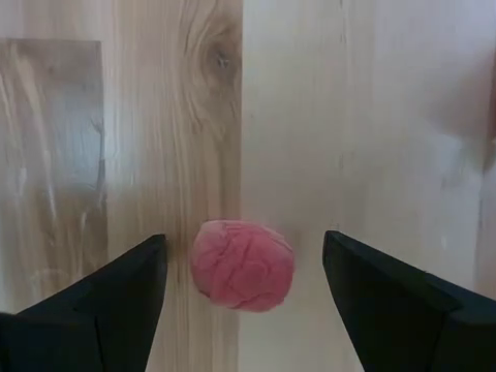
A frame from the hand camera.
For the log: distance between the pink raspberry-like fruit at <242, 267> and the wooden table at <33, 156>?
7.3 centimeters.
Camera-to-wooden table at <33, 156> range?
10.5 centimeters.
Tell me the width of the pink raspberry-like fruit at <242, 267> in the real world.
3.0 centimeters.
